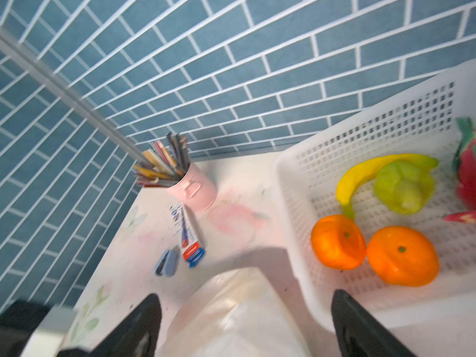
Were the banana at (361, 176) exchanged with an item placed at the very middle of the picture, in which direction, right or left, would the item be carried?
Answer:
right
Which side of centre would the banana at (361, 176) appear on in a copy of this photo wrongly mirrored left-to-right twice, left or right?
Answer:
right
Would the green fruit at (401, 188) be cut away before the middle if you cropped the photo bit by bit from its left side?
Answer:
no
